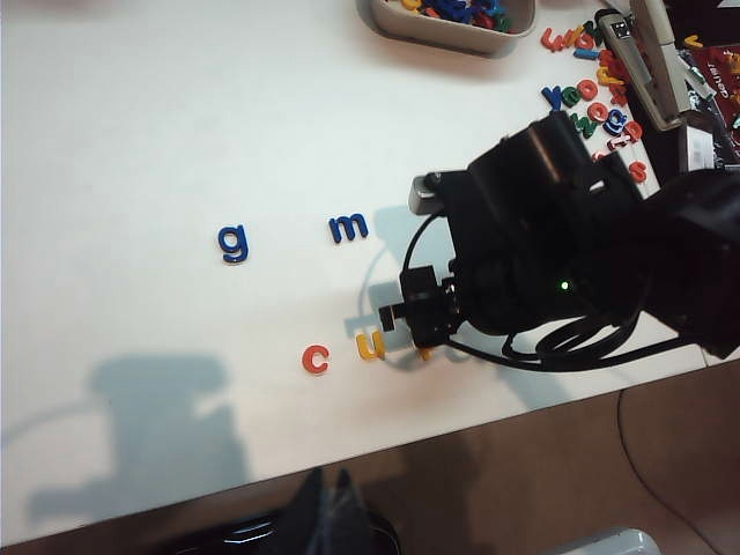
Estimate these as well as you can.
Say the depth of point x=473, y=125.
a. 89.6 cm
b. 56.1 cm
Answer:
b.
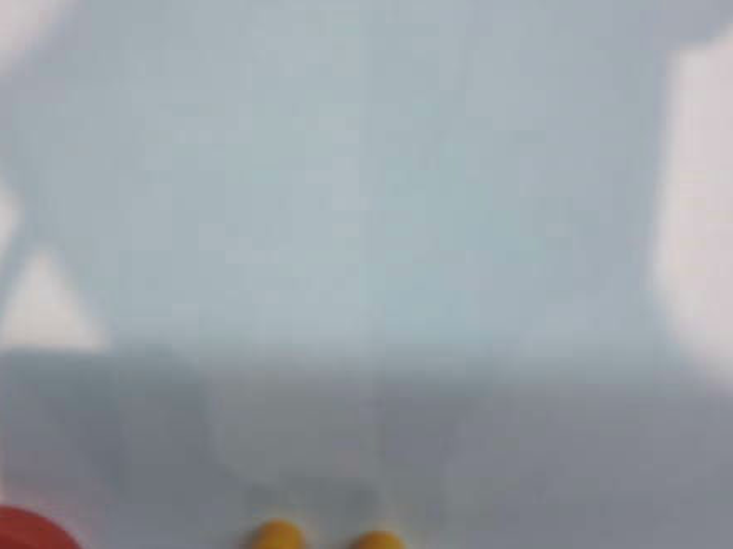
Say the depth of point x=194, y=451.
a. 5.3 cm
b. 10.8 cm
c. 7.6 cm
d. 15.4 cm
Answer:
b.
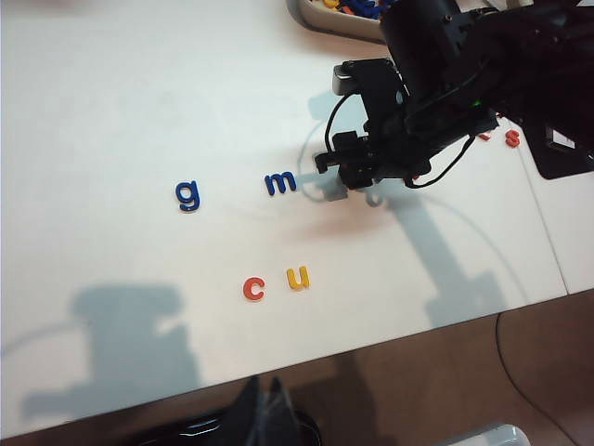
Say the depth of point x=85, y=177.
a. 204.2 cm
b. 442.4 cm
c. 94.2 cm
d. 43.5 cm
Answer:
d.
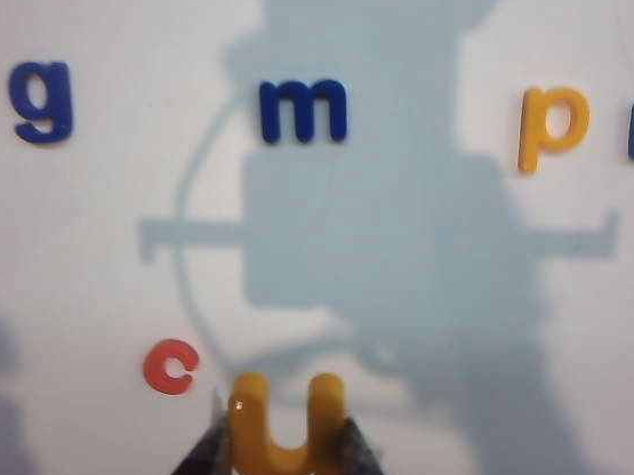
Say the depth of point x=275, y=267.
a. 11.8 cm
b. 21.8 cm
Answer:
b.
